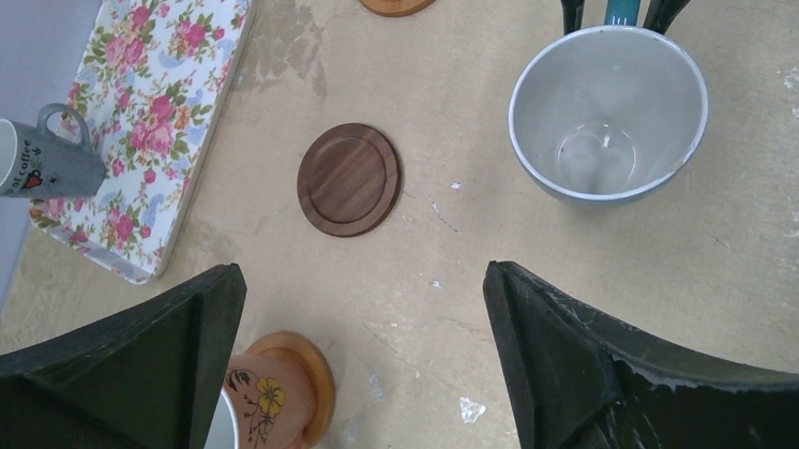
**Question:** Which way, right or left in the image, would the light blue cup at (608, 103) be shoved if the light blue mug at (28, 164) were pushed straight into it?
**Answer:** right

**Question:** Facing the camera, which way do I nudge the light blue mug so it gets nearer the light blue cup, my right or left?
**Answer:** left

**Question:** If the light blue mug and the light blue cup were lined up directly in front of the lens without changing how far each is from it, which would be at least partly hidden, the light blue cup or the light blue mug?
**Answer:** the light blue mug

**Question:** If you set aside whichever of the light blue cup and the light blue mug is farther from the camera, is the light blue mug what remains?
**Answer:** no

